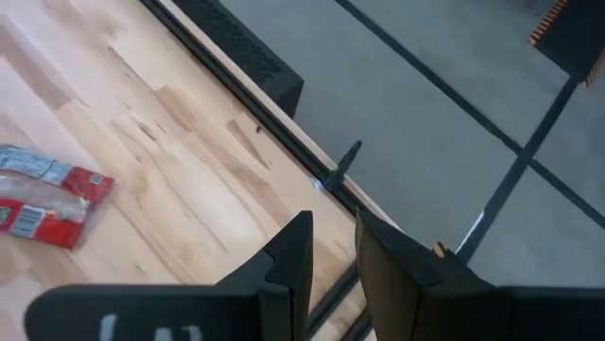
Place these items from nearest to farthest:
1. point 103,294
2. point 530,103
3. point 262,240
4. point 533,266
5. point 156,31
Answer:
point 103,294 < point 262,240 < point 156,31 < point 533,266 < point 530,103

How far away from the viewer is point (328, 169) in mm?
492

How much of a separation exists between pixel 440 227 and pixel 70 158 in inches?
58.06

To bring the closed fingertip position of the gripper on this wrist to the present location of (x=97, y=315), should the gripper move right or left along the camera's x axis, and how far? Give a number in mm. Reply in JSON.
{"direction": "left", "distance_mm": 34}

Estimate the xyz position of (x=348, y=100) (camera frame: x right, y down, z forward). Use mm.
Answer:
(228, -381, 1637)

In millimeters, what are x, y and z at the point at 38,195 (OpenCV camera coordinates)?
(-359, 31, 403)

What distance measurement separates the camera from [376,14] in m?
1.908

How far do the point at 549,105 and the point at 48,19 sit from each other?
8.065 feet

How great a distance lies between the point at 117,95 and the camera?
48.4cm

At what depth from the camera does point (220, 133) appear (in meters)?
0.491

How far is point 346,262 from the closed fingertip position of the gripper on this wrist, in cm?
37.5

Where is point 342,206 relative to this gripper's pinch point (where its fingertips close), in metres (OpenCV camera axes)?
(0.048, 0.036, 0.379)

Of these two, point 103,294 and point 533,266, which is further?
point 533,266

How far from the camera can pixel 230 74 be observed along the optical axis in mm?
517

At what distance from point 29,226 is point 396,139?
1.499 m

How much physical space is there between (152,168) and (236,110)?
0.524ft

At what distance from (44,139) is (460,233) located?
1.598 meters

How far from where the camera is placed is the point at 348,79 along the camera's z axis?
168.8 cm

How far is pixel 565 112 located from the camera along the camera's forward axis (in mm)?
1940

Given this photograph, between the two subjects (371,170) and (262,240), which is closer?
(262,240)

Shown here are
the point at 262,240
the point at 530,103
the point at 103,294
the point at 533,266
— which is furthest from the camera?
the point at 530,103

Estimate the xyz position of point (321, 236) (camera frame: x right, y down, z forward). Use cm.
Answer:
(2.4, 9.8, 46.6)

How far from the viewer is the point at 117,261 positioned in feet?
1.307

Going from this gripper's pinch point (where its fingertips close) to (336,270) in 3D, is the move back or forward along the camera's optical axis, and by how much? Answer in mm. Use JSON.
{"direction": "forward", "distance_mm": 346}

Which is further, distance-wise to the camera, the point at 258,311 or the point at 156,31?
the point at 156,31

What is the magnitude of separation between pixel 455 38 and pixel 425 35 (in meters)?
0.216

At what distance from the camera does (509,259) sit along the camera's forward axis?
4.927 ft
